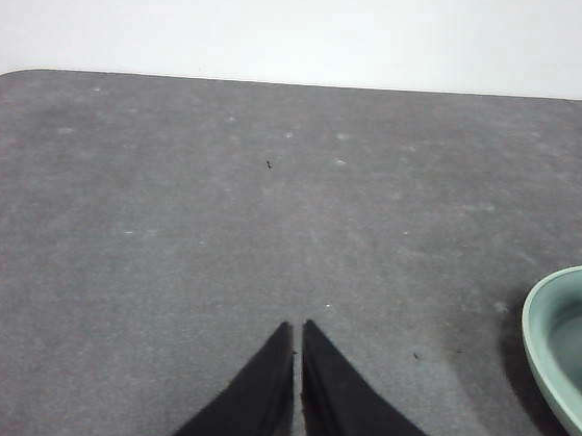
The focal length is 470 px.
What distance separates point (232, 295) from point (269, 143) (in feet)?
0.846

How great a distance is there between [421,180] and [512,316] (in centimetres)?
19.7

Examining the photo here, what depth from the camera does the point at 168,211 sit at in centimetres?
39.1

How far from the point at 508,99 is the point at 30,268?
719mm

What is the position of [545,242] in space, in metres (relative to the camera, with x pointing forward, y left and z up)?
(0.399, -0.215, -0.021)

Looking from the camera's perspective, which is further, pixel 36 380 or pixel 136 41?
pixel 136 41

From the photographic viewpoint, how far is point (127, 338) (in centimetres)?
27.3

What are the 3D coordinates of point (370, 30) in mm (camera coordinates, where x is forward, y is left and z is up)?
(699, -117, 276)

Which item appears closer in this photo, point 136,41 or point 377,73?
point 136,41

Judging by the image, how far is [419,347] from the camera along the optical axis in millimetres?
285

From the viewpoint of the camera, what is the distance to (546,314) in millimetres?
300

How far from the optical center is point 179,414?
234 mm

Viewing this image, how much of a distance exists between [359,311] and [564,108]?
2.069 ft

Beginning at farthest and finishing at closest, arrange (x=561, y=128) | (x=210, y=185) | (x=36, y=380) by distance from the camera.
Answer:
(x=561, y=128)
(x=210, y=185)
(x=36, y=380)

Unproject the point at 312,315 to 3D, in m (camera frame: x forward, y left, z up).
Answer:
(0.300, -0.014, -0.063)

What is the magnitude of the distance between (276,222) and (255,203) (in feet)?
0.114

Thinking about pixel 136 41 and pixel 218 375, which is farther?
pixel 136 41

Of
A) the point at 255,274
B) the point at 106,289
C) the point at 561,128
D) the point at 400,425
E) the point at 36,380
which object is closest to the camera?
the point at 400,425

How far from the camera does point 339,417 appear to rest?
0.253 ft

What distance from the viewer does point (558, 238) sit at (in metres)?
0.407

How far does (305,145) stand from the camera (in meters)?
0.533

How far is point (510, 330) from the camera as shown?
30.4cm

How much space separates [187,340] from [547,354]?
21.5cm
